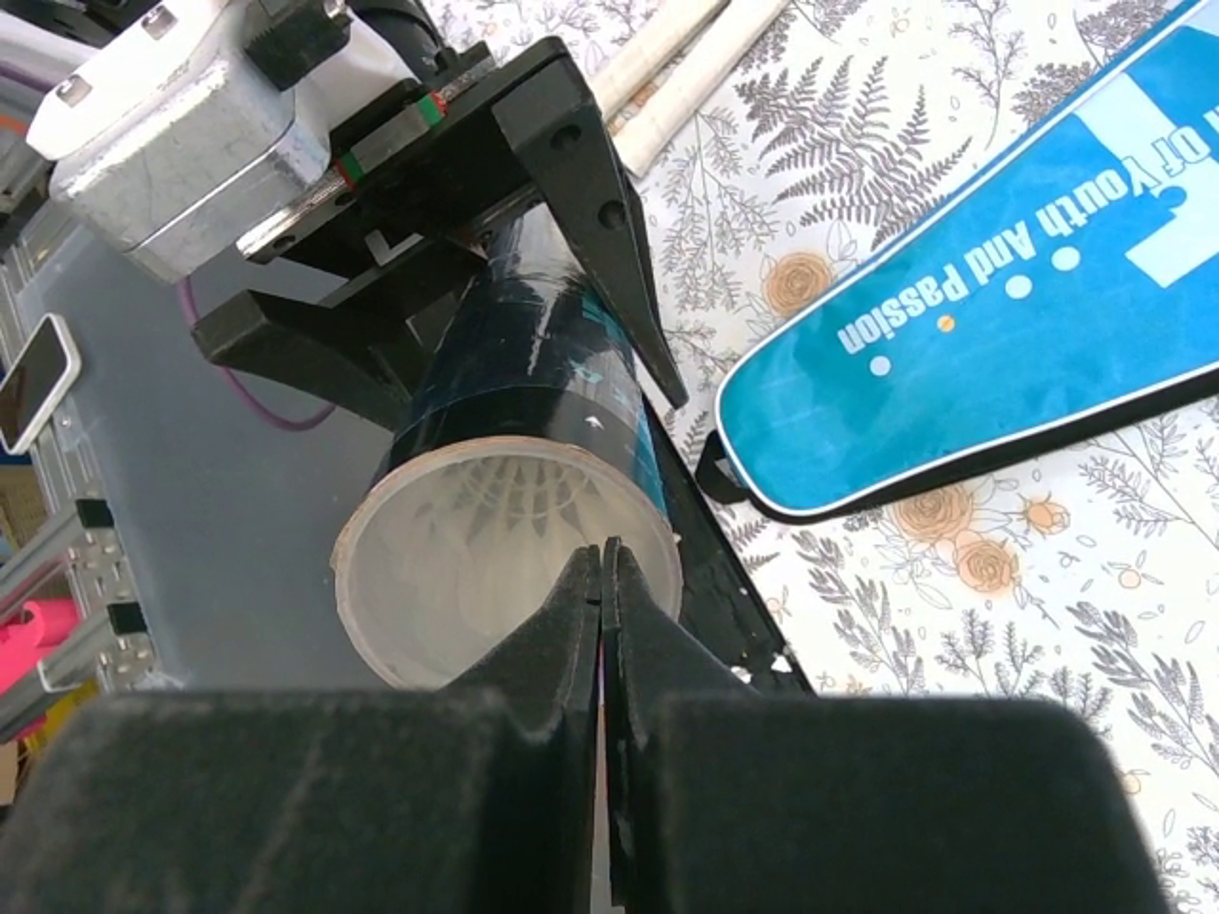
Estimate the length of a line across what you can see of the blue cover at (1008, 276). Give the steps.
Real size ≈ 13.4 cm
Edge pixels: (949, 202), (1114, 409)
Size in the image = sqrt((1114 - 949)^2 + (409 - 202)^2) = 265 px
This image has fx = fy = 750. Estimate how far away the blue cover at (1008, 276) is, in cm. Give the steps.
Distance from the camera = focal length * real size / size in the image = 750 * 13.4 / 265 = 37.9 cm
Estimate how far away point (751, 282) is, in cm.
45.4
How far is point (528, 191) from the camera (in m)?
0.231
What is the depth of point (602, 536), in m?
0.159
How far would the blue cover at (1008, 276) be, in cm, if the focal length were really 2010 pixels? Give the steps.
Distance from the camera = focal length * real size / size in the image = 2010 * 13.4 / 265 = 101.6 cm
